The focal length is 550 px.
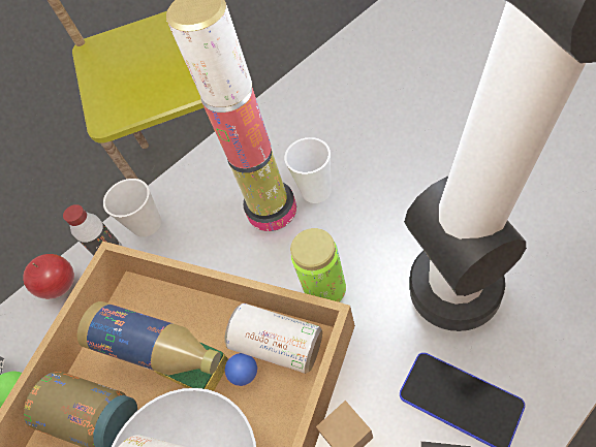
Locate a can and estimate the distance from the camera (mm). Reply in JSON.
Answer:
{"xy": [210, 48], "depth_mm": 619}

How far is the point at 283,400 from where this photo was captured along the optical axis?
0.768 m

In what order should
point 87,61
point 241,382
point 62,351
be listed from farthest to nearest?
point 87,61
point 62,351
point 241,382

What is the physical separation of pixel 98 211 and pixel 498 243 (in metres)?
1.603

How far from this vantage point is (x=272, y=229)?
916 millimetres

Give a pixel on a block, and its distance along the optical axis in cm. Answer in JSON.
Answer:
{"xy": [345, 432], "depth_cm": 68.6}

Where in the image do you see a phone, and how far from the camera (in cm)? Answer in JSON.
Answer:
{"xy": [463, 401], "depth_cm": 71.7}

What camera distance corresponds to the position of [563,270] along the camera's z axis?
0.796 metres

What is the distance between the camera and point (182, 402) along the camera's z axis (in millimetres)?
750

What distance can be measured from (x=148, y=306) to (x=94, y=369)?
11.7 centimetres

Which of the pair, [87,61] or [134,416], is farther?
[87,61]

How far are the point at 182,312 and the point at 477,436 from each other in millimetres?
465

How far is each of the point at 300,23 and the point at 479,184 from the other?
1.913 meters

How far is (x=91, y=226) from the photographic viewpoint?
877mm

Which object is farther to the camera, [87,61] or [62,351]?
[87,61]

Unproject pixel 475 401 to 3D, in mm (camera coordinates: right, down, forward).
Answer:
(235, 235, 714)

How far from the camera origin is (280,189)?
870 mm

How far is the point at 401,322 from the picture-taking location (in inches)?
31.48

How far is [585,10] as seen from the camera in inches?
14.24

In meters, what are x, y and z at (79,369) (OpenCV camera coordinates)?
(-0.323, 0.216, 0.851)
